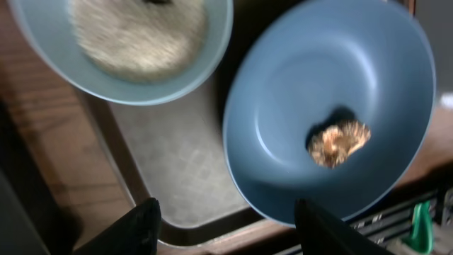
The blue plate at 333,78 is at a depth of 230 mm.
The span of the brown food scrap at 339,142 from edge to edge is 38 mm.
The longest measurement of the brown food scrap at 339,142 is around 62 mm.
